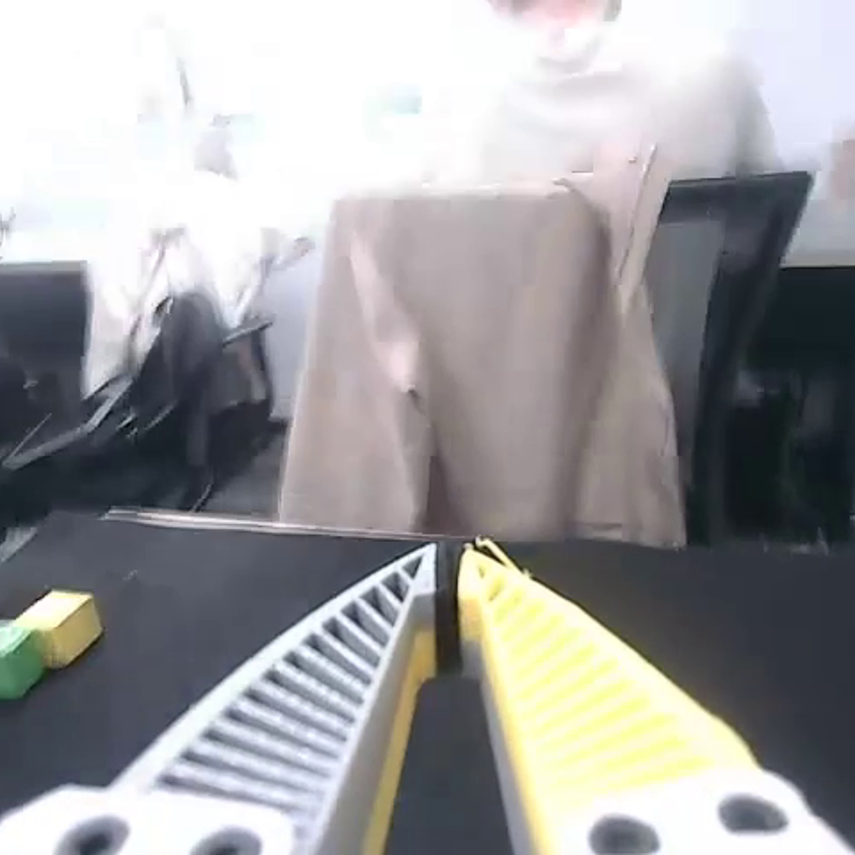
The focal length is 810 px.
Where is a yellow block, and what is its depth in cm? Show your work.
Pixel: (59, 624)
Endpoints: (46, 596), (85, 653)
Size in the image = sqrt((85 - 46)^2 + (653 - 596)^2) = 69 px
Real size: about 4.4 cm
Distance = focal length * real size / size in the image = 810 * 4.4 / 69 = 51.7 cm
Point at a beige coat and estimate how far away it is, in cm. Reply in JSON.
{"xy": [471, 357], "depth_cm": 73.4}
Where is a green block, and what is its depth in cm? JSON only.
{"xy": [0, 661], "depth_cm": 46.3}
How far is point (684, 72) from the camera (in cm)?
84.8
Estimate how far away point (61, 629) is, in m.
0.492
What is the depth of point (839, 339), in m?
1.239
